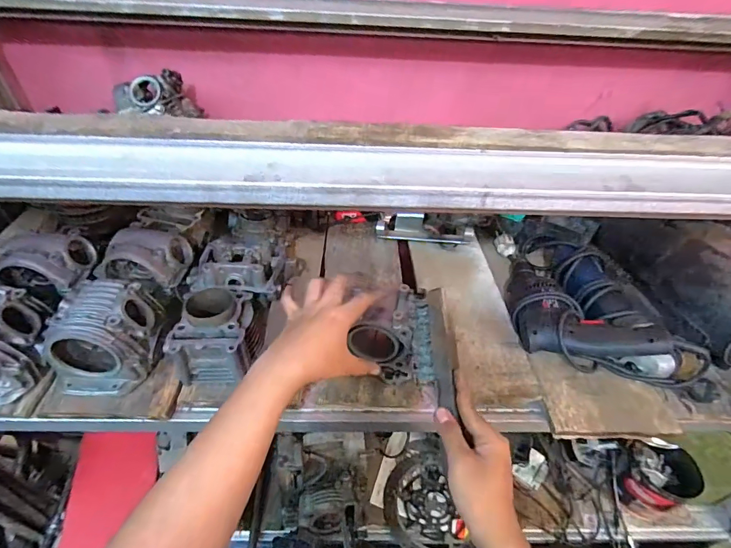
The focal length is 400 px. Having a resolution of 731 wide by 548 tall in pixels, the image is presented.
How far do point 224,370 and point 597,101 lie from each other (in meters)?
0.919

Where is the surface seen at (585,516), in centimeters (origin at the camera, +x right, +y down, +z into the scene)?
(53.3, 59.1, 97.2)

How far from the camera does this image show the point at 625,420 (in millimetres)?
547

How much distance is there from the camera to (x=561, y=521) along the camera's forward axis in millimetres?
953

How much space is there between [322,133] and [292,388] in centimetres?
25.0

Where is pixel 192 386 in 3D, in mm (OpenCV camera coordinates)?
(-238, 155, 549)

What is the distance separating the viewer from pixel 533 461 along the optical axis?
1.001 meters

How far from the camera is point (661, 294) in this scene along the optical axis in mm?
652

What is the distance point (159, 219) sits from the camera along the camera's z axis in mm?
743

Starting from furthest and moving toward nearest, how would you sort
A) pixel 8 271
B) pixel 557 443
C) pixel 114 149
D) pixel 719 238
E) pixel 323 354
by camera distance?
pixel 557 443 → pixel 719 238 → pixel 8 271 → pixel 323 354 → pixel 114 149

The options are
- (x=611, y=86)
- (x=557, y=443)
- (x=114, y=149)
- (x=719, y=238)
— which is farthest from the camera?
(x=557, y=443)

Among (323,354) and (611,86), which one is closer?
(323,354)

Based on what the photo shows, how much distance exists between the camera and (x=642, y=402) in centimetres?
56.4

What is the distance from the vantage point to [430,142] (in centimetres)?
28.8

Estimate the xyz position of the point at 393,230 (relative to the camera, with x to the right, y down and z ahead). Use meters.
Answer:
(0.059, -0.094, 0.849)

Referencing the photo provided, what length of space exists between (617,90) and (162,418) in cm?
103.3

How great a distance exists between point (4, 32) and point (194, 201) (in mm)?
773

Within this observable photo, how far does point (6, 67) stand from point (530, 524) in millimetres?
1475

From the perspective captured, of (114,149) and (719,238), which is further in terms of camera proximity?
(719,238)

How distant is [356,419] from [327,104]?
0.623 meters

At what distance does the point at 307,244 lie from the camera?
81.4 cm

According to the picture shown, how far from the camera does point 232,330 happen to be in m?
0.539

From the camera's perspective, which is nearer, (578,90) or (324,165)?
(324,165)
